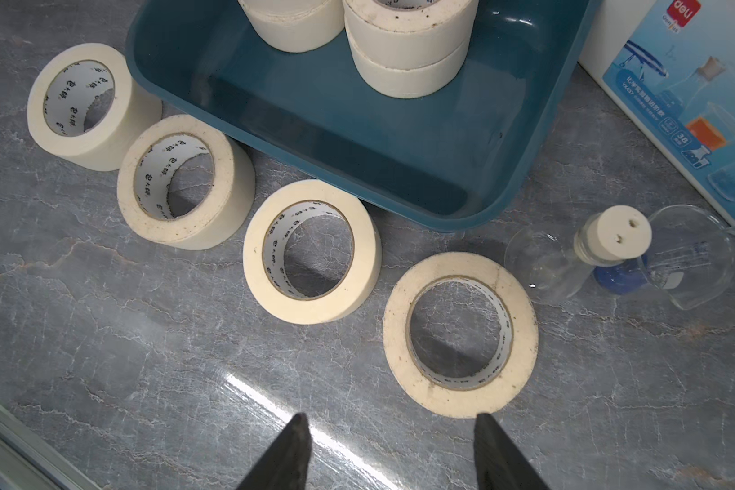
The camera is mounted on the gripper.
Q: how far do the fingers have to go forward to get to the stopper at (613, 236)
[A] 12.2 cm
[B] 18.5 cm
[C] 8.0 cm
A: [C]
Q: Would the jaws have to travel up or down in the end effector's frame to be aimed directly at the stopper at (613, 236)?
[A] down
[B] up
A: [B]
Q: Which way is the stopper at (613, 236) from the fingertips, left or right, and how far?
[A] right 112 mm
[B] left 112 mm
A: [A]
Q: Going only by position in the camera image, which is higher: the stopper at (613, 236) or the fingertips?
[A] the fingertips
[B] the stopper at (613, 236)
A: [B]
